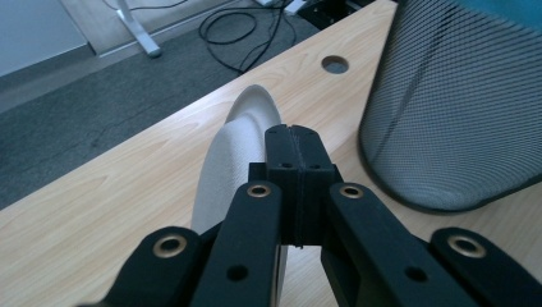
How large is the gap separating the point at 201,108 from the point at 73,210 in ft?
0.722

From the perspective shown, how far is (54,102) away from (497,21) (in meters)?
1.654

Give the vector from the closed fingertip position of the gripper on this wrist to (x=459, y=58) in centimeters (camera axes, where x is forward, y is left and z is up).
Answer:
(7.6, -11.9, 6.7)

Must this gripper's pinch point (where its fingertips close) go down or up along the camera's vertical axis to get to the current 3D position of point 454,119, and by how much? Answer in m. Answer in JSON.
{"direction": "up", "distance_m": 0.029}

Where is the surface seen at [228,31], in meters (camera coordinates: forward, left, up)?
(1.611, 0.250, 0.713)

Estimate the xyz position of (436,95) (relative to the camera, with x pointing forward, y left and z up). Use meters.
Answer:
(0.220, -0.132, 0.047)

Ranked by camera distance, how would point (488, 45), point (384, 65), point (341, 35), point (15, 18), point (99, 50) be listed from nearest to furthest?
point (488, 45), point (384, 65), point (341, 35), point (15, 18), point (99, 50)

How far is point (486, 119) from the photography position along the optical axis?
204 millimetres

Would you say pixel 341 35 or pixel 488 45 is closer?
pixel 488 45

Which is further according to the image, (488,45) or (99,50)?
(99,50)

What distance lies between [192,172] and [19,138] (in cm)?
129.4

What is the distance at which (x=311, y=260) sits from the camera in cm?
31.0

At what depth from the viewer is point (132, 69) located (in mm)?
1440

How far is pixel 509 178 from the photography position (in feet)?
0.823

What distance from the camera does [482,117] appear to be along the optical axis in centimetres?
20.4

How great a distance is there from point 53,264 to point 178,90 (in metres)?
1.148

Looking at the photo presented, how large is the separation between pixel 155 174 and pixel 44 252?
148 millimetres

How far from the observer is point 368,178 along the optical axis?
36.6cm

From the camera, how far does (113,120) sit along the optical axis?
4.101 feet

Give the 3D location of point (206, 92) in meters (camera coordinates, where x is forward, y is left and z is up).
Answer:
(1.337, 0.312, 0.294)

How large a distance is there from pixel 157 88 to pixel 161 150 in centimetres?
109.0

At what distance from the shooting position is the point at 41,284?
0.300 metres

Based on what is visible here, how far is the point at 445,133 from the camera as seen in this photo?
236mm

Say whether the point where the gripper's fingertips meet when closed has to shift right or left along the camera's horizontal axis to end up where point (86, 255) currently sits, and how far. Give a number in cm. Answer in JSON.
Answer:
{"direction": "left", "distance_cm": 22.2}

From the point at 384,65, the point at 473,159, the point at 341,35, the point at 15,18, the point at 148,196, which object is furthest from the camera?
the point at 15,18

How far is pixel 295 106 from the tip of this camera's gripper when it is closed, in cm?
33.4
